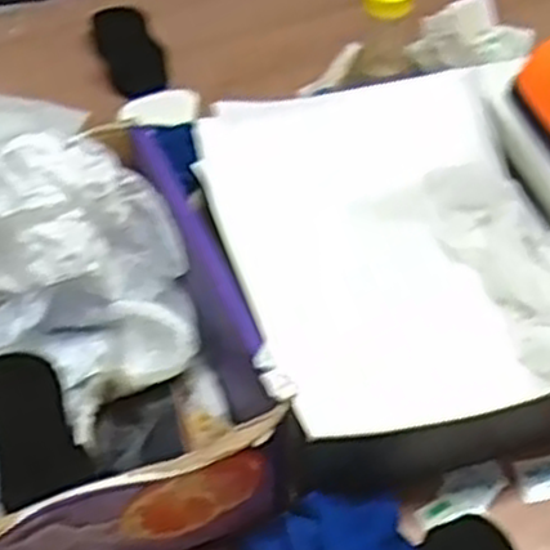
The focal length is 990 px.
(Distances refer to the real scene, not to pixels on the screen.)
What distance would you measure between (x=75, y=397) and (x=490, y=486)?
31.8 cm

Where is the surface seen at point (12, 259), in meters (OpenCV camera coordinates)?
(-0.186, -0.011, 0.698)

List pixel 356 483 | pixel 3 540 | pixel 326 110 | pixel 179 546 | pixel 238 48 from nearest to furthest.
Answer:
pixel 3 540
pixel 179 546
pixel 356 483
pixel 326 110
pixel 238 48

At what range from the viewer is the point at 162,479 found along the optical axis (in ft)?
1.986

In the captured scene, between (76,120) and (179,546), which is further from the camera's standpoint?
(76,120)

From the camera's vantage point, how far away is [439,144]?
842 mm

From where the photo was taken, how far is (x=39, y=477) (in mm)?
650

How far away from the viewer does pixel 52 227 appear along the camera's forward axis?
0.684 metres

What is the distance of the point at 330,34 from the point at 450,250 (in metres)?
0.472

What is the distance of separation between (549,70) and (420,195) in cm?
14.5

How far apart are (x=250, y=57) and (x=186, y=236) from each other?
0.480 m

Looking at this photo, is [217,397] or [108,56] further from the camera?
[108,56]

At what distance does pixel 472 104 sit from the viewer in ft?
2.785

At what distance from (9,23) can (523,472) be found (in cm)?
78.0

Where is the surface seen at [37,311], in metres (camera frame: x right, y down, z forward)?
(-0.169, 0.026, 0.699)

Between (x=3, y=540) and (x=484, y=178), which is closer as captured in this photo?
(x=3, y=540)

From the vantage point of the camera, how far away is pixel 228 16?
1216 mm

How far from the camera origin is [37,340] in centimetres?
72.2

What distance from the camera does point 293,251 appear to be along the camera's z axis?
82.1cm

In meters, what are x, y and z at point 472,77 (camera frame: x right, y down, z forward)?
(0.166, -0.166, 0.858)

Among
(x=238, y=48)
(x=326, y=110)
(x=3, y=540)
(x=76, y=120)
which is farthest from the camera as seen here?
(x=238, y=48)

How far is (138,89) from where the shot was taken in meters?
1.054

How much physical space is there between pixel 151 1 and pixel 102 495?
744 mm
